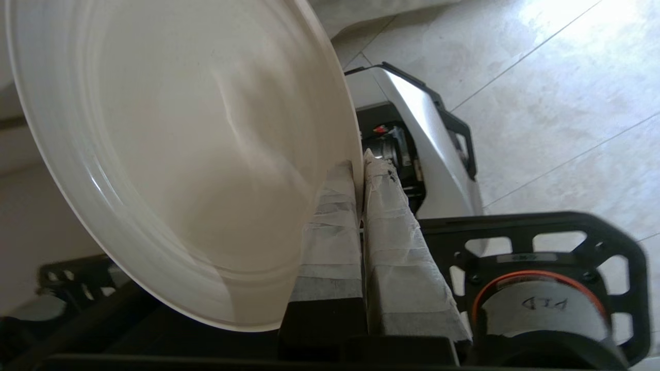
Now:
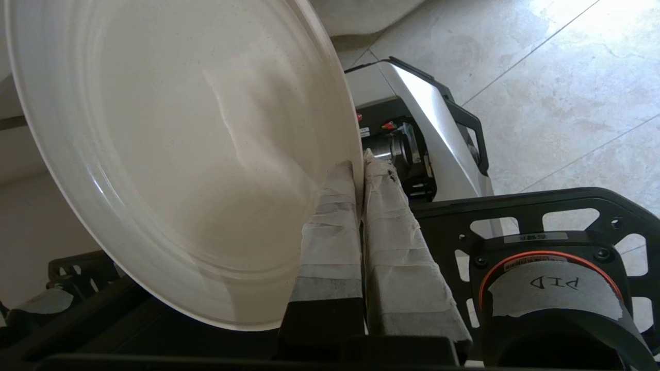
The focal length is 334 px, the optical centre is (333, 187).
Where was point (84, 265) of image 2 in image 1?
[75, 270]
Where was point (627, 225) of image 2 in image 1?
[610, 248]
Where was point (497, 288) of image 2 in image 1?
[491, 307]
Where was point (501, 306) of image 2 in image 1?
[495, 325]
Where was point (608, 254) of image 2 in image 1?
[592, 275]
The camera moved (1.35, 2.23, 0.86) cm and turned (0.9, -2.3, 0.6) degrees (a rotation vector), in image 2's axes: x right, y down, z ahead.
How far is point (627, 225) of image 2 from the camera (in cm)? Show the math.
In image 1: (610, 248)
Lens distortion: small
Without the rotation = (610, 248) rotated by (-0.9, 2.3, -0.6) degrees = (635, 253)
Parallax in y = 253 - 225 = 28 px
Pixels from centre = 253 - 187 = 66 px
Depth = (focal length × move down - pixels from centre × move ahead) / parallax = (334 × 2.23 - 66 × 0.86) / 28 = (744.82 - 56.76) / 28 = 688.06 / 28 = 24.6 cm
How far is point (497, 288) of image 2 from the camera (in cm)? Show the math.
In image 1: (491, 307)
Lens distortion: small
Without the rotation = (491, 307) rotated by (-0.9, 2.3, -0.6) degrees = (510, 314)
Parallax in y = 314 - 288 = 26 px
Pixels from centre = 314 - 187 = 127 px
Depth = (focal length × move down - pixels from centre × move ahead) / parallax = (334 × 2.23 - 127 × 0.86) / 26 = (744.82 - 109.22) / 26 = 635.6 / 26 = 24.4 cm
